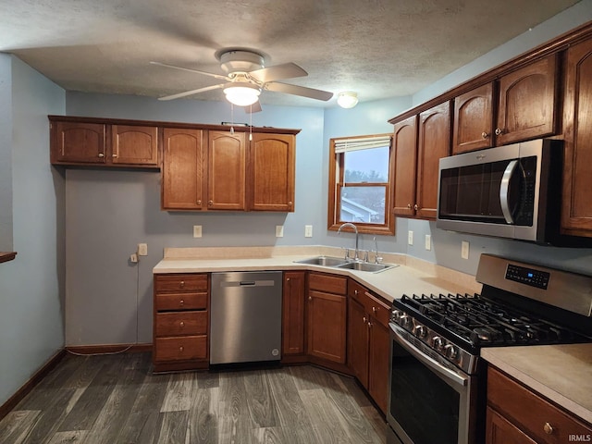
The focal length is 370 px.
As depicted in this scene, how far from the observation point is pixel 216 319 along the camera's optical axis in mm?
3182

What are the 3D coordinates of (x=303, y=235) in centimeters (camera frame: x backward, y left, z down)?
(-398, -8, 14)

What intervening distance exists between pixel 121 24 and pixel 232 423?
259 centimetres

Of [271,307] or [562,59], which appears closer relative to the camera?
[562,59]

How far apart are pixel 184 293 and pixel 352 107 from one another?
2.37m

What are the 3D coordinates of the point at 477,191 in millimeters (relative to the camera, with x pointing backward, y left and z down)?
(-2002, -978, -167)

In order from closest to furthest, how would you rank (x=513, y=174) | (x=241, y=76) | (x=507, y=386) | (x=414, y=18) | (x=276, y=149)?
(x=507, y=386) < (x=513, y=174) < (x=414, y=18) < (x=241, y=76) < (x=276, y=149)

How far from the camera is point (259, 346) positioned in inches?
129

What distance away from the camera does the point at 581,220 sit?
147 centimetres

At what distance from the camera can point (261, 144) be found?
3555mm

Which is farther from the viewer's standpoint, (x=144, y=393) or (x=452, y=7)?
(x=144, y=393)

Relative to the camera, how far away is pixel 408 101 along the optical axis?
3.46 metres

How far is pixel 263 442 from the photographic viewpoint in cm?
231

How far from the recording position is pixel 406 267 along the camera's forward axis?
3303 mm

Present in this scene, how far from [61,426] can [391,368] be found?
7.09 feet

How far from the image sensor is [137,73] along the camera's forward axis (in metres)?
2.97

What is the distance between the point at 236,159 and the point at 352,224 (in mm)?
1327

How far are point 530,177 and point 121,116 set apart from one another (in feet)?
11.3

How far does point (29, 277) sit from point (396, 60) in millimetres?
3223

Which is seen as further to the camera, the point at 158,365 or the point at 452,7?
the point at 158,365

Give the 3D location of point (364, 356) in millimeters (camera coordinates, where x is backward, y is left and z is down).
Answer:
(-2766, -512, 1001)

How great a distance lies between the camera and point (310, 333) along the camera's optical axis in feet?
10.9

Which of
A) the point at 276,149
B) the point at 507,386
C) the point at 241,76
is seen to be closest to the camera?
the point at 507,386
